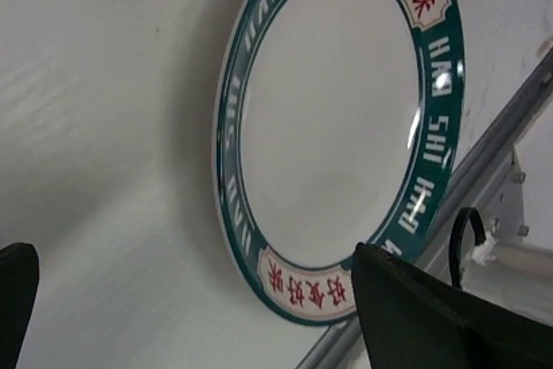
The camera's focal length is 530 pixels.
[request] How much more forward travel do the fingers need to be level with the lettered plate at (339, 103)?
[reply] The axial distance from the jaws to the lettered plate at (339, 103) is 11.5 centimeters.
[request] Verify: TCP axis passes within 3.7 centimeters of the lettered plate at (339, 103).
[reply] No
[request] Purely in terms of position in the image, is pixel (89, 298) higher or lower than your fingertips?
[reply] In the image, pixel (89, 298) appears lower than the fingertips.
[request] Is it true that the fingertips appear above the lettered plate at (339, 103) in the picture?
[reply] No.
